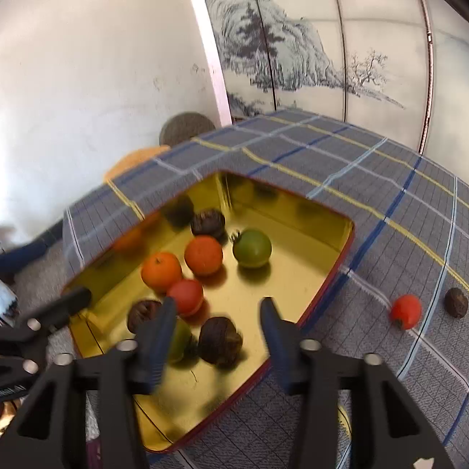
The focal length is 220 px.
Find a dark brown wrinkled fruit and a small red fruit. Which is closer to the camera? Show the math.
Dark brown wrinkled fruit: at (219, 340), depth ≈ 14.4 cm
Small red fruit: at (187, 291), depth ≈ 18.0 cm
Comparison: 14.4 < 18.0
Closer: dark brown wrinkled fruit
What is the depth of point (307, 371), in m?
0.06
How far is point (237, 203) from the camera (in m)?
0.28
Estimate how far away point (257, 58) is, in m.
1.01
